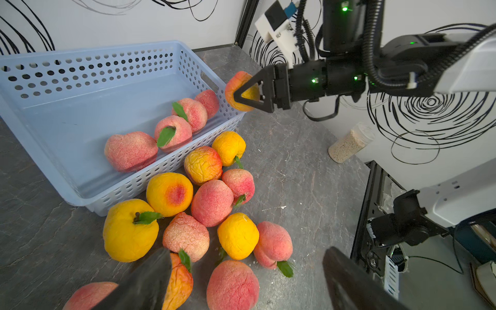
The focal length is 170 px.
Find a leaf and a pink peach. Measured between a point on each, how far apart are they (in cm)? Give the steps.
Leaf: at (168, 132), depth ≈ 30.1 cm
Pink peach: at (131, 150), depth ≈ 27.2 cm
Difference across the image ≈ 5.3 cm
Depth difference = 30.1 - 27.2 = 2.9 cm
Straight-line distance = sqrt(difference across the image^2 + depth difference^2) = sqrt(5.3^2 + 2.9^2) = 6.0 cm
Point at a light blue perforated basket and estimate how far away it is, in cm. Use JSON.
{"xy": [75, 97], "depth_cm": 34.0}
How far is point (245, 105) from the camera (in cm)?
35.0
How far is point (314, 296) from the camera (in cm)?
33.1
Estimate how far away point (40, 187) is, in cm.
25.5
